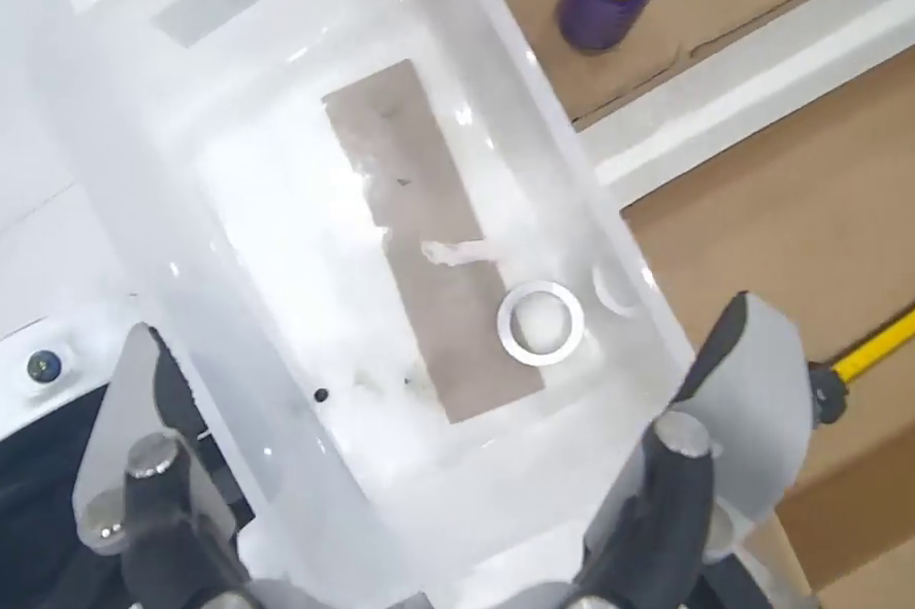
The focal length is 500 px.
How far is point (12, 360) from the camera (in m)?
0.701
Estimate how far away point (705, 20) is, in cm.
28.2
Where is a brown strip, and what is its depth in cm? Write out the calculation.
Pixel: (386, 128)
Opposite edges: (366, 78), (497, 406)
Size in the image = √((497 − 366)² + (406 − 78)²) = 353 px
True size ≈ 21.4 cm
Distance from the camera = focal length × true size / size in the image = 500 × 21.4 / 353 = 30.3 cm
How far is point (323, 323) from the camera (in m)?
0.305
